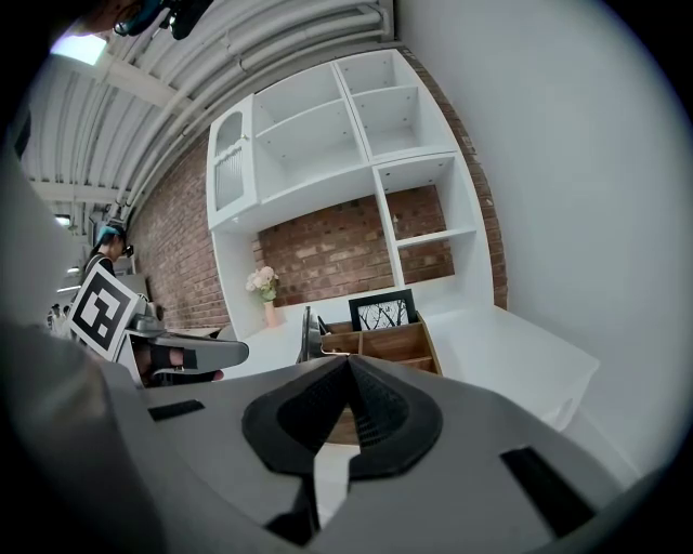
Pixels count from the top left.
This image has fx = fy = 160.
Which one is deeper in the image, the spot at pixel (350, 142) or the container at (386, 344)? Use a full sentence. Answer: Checking the container at (386, 344) against the spot at pixel (350, 142), the farther from the camera turns out to be the spot at pixel (350, 142).
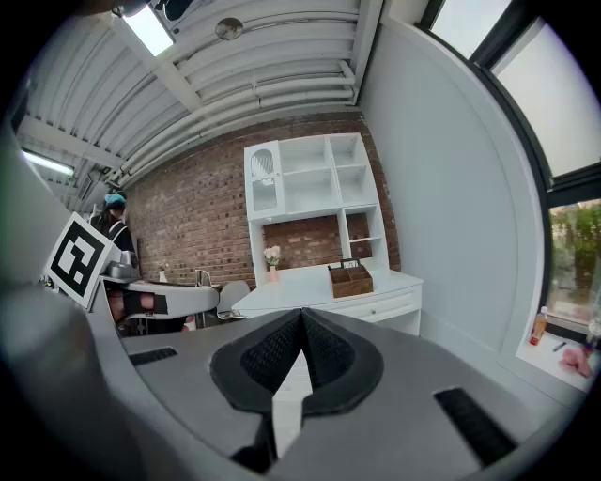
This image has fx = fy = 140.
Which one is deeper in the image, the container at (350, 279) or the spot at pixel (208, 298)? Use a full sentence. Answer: Checking the spot at pixel (208, 298) against the container at (350, 279), the farther from the camera turns out to be the container at (350, 279).
